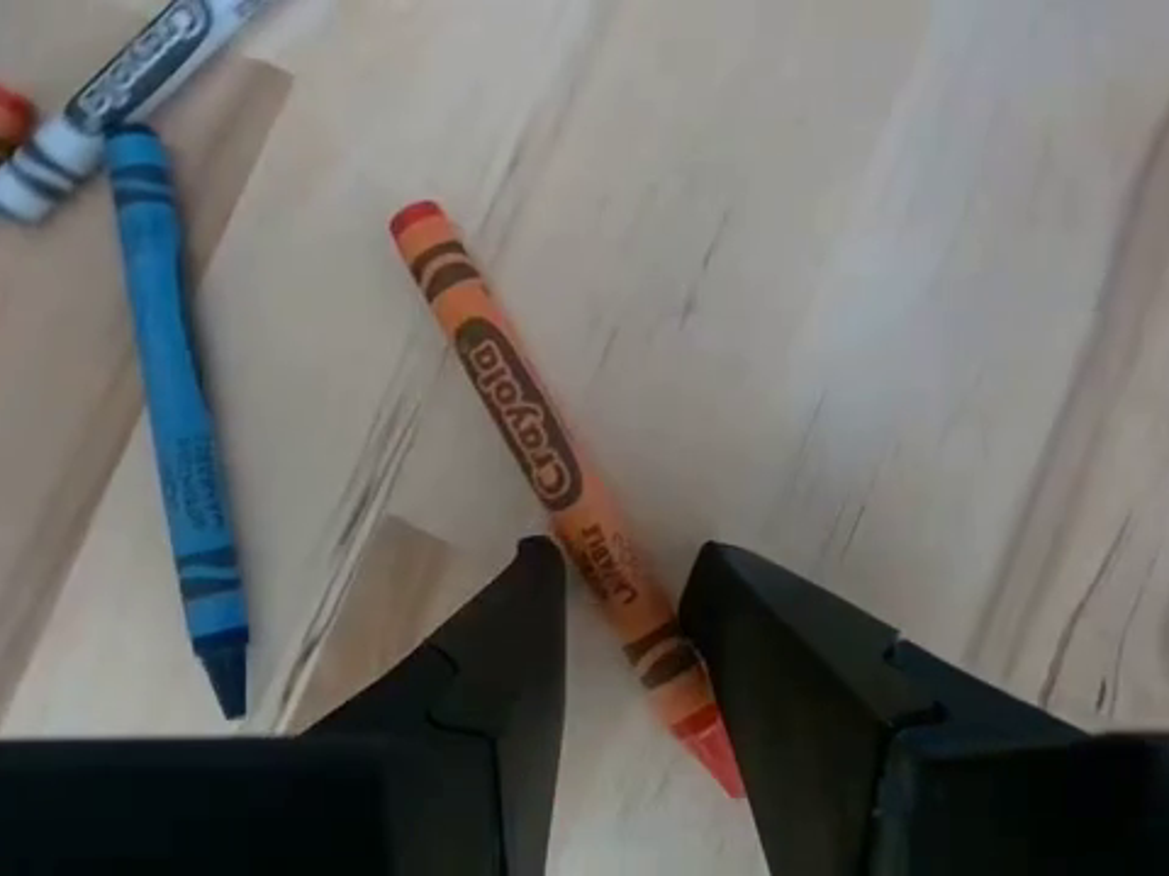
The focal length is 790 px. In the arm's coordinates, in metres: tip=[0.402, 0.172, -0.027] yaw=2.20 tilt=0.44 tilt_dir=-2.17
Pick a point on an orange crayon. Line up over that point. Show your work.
Orange crayon: pixel (568, 485)
Where the gripper would land: (652, 570)
Gap right in the picture ~ -0.008 m
Gap up in the picture ~ 0.012 m
Picture right, in the arm's axes = (cos(yaw), sin(yaw)) = (cos(2.20), sin(2.20)) = (-0.589, 0.808)
Picture up, in the arm's axes = (-sin(yaw), cos(yaw)) = (-0.808, -0.589)
Move = gap right * picture right + gap up * picture up = -0.008 * (-0.589, 0.808) + 0.012 * (-0.808, -0.589) = (-0.005, -0.014) m
New position = tip + move = (0.402, 0.172) + (-0.005, -0.014) = (0.397, 0.158) m
Length of the move = sqrt((-0.005)**2 + (-0.014)**2) = 0.015 m
Lined up already (within 0.02 m)? 0.015 < 0.02, so yes
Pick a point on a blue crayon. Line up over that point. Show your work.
Blue crayon: pixel (196, 495)
Where the gripper would land: (652, 570)
Gap right in the picture ~ -0.051 m
Gap up in the picture ~ 0.011 m
Picture right, in the arm's axes = (cos(yaw), sin(yaw)) = (cos(2.20), sin(2.20)) = (-0.589, 0.808)
Picture up, in the arm's axes = (-sin(yaw), cos(yaw)) = (-0.808, -0.589)
Move = gap right * picture right + gap up * picture up = -0.051 * (-0.589, 0.808) + 0.011 * (-0.808, -0.589) = (0.021, -0.048) m
New position = tip + move = (0.402, 0.172) + (0.021, -0.048) = (0.423, 0.124) m
Length of the move = sqrt(0.021**2 + (-0.048)**2) = 0.052 m
Lined up already (within 0.02 m)? 0.052 >= 0.02, so no
